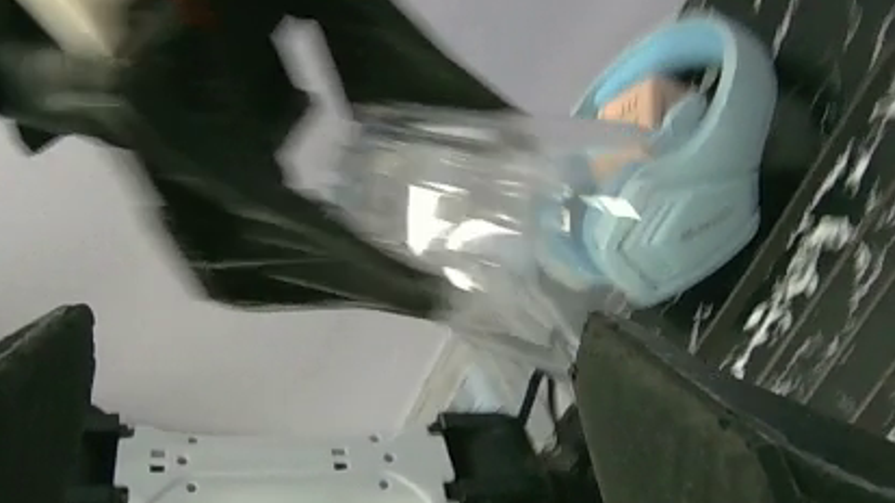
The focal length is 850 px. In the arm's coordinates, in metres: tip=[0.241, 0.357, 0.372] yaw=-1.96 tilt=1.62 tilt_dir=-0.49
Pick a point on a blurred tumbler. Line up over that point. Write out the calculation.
Blurred tumbler: at (469, 207)
Spot straight below the gripper: right of the picture
Offset right in the picture ≈ -0.027 m
Offset up in the picture ≈ 0.081 m
Picture right, in the arm's axes = (cos(yaw), sin(yaw)) = (cos(-1.96), sin(-1.96)) = (-0.379, -0.925)
Picture up, in the arm's axes = (-sin(yaw), cos(yaw)) = (0.925, -0.379)
Move = offset right × picture right + offset up × picture up = -0.027 × (-0.379, -0.925) + 0.081 × (0.925, -0.379) = (0.085, -0.006) m
New position = tip + move = (0.241, 0.357) + (0.085, -0.006) = (0.326, 0.351) m
Distance to move = √(0.085² + (-0.006)²) = 0.085 m
Already lined up (within 0.02 m)? 0.085 ≥ 0.02, so no
